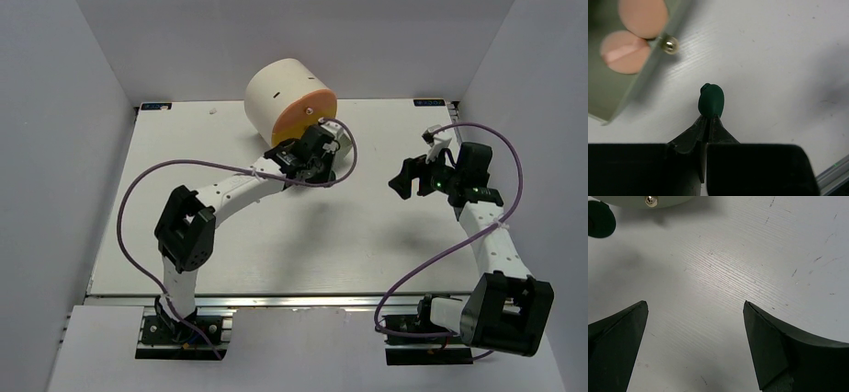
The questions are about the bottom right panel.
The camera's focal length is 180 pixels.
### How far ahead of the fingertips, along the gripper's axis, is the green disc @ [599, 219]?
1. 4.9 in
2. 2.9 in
1. 4.9 in

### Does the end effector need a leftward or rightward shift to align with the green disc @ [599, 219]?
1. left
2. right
1. left

